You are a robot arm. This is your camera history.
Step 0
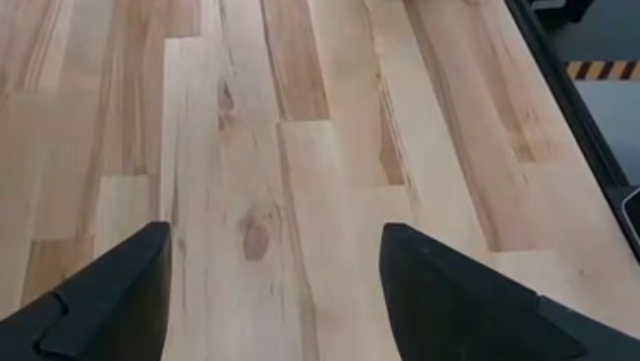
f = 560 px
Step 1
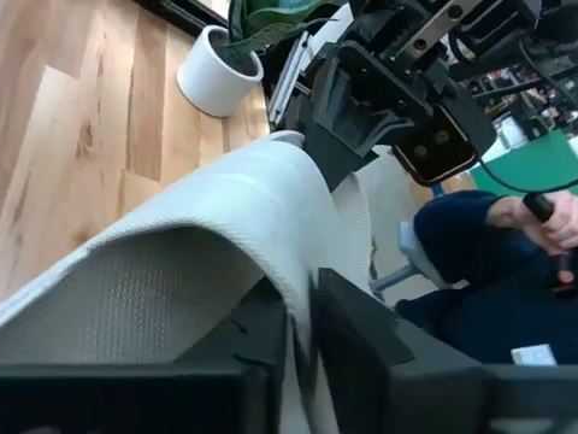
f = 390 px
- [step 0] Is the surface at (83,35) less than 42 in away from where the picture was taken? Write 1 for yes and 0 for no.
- 1
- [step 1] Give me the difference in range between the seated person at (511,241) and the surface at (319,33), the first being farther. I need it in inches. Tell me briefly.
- 8.5 in.
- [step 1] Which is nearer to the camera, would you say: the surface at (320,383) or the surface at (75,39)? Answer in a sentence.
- The surface at (320,383) is closer to the camera.
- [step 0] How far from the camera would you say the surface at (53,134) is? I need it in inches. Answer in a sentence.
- I'd estimate 15.9 in.
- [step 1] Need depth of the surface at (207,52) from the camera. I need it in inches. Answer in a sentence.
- The camera is 18.9 in from the surface at (207,52).
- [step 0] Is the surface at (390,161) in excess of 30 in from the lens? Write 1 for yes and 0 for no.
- 0
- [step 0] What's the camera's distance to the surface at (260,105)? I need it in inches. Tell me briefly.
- Looks like 17.4 in.
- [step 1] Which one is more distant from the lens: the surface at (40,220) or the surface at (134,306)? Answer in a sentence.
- The surface at (40,220) is deeper.
